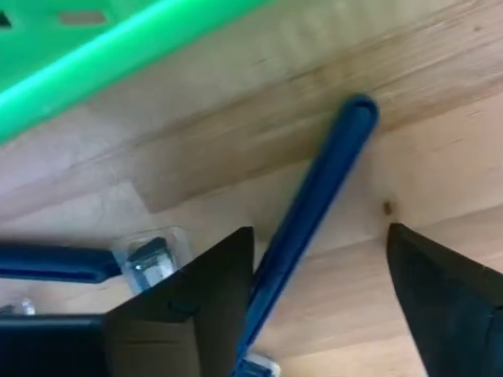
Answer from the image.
I'd like the distance from the camera to the green tray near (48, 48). [cm]
Answer:
9.1
wrist camera vertical offset from the gripper's centerline to the green tray
[cm]
Answer:
up 5.9
Give the lateral move that would center the gripper on the green tray. [cm]
Answer:
left 7.7
